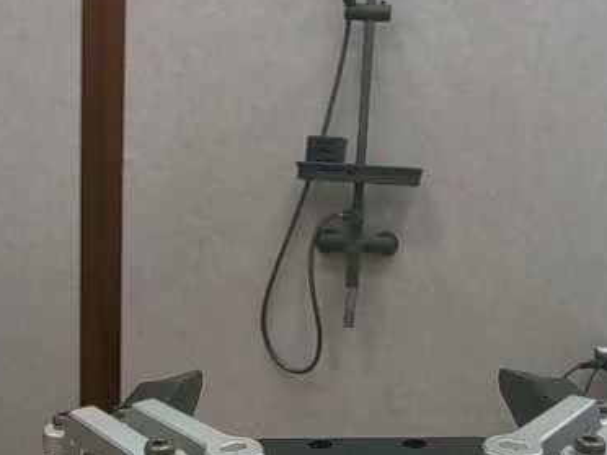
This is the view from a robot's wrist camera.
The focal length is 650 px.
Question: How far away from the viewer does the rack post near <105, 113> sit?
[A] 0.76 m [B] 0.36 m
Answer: A

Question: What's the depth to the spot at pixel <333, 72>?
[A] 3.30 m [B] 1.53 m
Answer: B

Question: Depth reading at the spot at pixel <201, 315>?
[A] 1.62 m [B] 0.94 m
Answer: A

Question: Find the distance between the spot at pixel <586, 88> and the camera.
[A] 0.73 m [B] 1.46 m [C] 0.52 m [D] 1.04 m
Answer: B

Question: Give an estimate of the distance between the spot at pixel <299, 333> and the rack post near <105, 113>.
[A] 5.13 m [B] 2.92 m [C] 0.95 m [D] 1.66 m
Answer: C

